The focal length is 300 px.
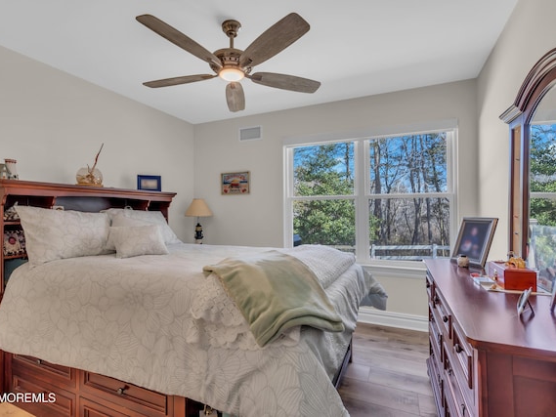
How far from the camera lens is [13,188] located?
6.81ft

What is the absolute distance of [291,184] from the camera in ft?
13.3

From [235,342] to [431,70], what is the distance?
301 centimetres

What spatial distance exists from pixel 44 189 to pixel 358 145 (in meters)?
3.19

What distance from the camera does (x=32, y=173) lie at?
2.57 meters

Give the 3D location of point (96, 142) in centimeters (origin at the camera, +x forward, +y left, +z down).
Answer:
(311, 194, -71)

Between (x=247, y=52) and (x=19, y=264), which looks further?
(x=19, y=264)

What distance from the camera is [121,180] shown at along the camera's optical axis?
3.38 meters

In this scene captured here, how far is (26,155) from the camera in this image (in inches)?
99.8

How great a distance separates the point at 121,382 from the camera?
5.25 feet

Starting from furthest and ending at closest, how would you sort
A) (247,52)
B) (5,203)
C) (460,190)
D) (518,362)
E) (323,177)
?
(323,177) > (460,190) > (5,203) > (247,52) > (518,362)

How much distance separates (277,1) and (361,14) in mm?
599

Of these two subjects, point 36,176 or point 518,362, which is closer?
point 518,362

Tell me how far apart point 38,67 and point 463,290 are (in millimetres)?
3639

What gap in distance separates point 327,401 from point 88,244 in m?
2.09

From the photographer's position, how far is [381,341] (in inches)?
116

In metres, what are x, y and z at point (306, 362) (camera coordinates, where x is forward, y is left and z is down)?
(1.16, -0.11, 0.60)

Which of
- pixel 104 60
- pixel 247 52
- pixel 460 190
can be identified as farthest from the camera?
pixel 460 190

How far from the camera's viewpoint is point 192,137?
14.9ft

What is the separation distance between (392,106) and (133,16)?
2684mm

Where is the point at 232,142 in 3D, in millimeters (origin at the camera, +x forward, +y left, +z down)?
(4273, 669, -963)

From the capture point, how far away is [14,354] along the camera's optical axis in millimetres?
2012

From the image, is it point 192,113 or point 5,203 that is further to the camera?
point 192,113
